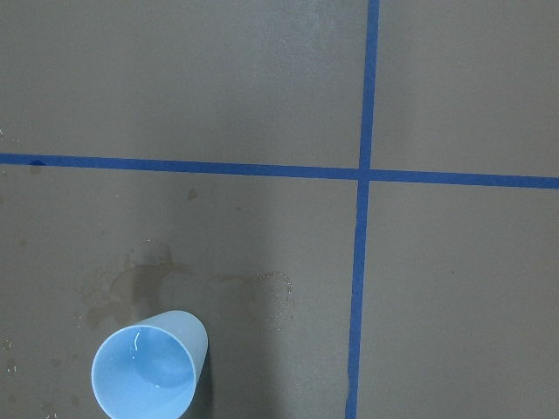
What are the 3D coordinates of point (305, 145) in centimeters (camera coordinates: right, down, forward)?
(2.3, -5.7, 36.6)

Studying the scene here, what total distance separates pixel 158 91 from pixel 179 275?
0.564 feet

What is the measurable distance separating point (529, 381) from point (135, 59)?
1.518 feet

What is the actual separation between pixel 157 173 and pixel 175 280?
10.1cm

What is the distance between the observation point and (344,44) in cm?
36.3

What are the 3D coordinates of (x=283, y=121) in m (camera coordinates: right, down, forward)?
(0.003, -0.079, 0.367)

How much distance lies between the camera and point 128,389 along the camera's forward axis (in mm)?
322

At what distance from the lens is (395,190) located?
0.362m

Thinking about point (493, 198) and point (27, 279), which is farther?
point (27, 279)

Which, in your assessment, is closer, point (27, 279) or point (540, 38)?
point (540, 38)

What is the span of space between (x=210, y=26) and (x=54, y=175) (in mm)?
201

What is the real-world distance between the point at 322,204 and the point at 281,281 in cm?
8.0

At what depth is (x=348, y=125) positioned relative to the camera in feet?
1.194

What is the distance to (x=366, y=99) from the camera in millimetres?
363

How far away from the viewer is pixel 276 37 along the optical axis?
36.7 cm

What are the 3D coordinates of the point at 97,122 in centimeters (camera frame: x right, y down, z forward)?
(-17.0, -8.0, 37.7)

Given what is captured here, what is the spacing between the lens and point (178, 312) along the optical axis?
0.364 metres

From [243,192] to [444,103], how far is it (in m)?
0.197

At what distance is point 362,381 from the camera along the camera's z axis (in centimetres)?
36.6

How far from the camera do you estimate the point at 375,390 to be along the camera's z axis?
36.6cm
